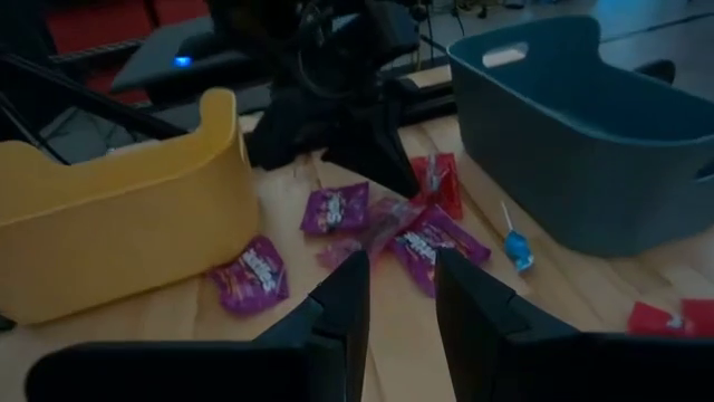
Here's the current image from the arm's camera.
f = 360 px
the spot at x=103, y=324 depth value ... 32.1 centimeters
the spot at x=86, y=335 depth value ... 31.4 centimeters
the spot at x=481, y=361 depth value ... 7.0 centimeters
the spot at x=229, y=252 depth value ... 34.0 centimeters
the spot at x=505, y=22 depth value ... 343.4 centimeters
the spot at x=157, y=31 depth value ... 103.0 centimeters
